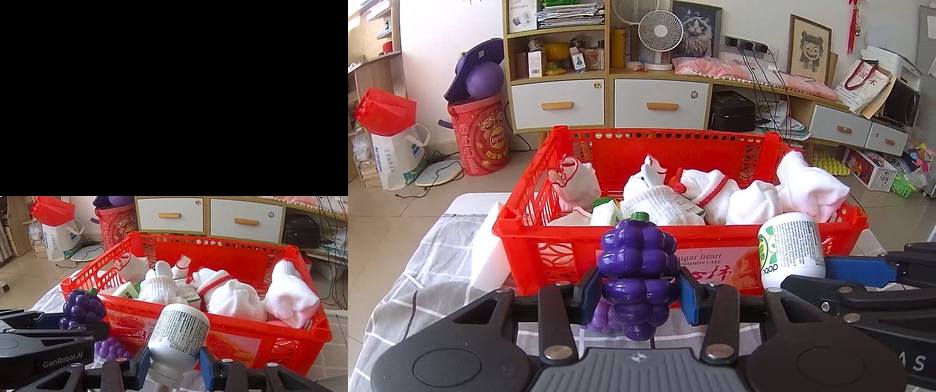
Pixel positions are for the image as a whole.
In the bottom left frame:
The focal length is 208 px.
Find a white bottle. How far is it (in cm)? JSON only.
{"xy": [178, 339], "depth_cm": 14.0}
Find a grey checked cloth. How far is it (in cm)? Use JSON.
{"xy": [347, 359], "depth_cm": 26.8}
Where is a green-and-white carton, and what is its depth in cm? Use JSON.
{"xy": [127, 291], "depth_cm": 31.2}
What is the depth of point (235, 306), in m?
0.252
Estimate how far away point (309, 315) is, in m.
0.224
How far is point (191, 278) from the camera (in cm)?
34.5
